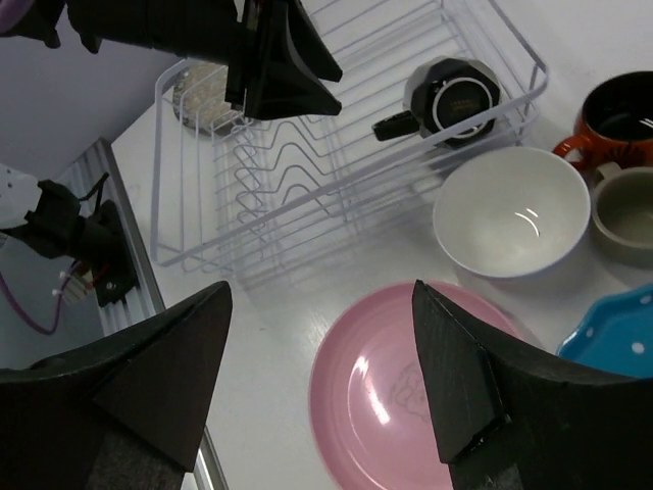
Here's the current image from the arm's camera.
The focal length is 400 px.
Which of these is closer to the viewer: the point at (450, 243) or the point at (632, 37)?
the point at (450, 243)
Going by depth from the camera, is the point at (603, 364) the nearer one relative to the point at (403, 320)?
yes
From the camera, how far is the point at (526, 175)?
approximately 34.6 cm
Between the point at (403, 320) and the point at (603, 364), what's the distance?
approximately 16.1 cm
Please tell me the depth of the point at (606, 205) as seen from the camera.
approximately 32.0 cm
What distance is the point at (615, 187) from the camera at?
approximately 31.4 cm
